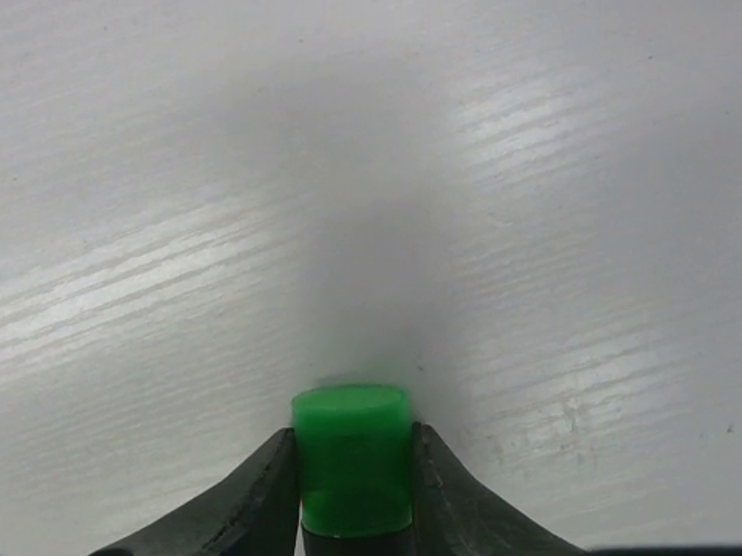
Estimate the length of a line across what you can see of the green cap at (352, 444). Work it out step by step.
True span ≈ 3.4 cm
Edge pixels: (352, 386), (352, 536)
Span in pixels = 536 − 386 = 150 px
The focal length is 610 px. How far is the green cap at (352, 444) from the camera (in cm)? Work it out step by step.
Depth = focal length × true span ÷ span in pixels = 610 × 3.4 ÷ 150 = 13.8 cm
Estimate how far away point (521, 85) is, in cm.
12.6
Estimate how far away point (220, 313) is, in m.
0.14
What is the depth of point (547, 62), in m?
0.12
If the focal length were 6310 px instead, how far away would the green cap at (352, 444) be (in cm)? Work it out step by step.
Depth = focal length × true span ÷ span in pixels = 6310 × 3.4 ÷ 150 = 143.0 cm
